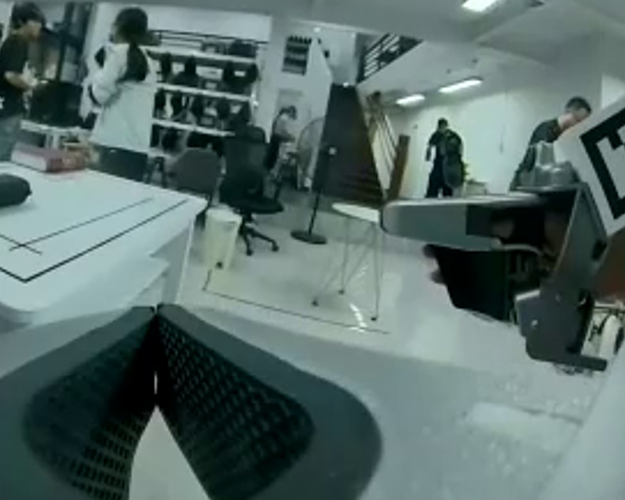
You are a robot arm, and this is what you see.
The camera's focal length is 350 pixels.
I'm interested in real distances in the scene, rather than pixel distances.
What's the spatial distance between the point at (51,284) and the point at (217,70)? about 3.63 m
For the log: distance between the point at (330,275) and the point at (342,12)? about 3.07 m
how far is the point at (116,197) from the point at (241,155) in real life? about 2.68 m
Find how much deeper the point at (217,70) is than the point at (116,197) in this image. about 2.55 m
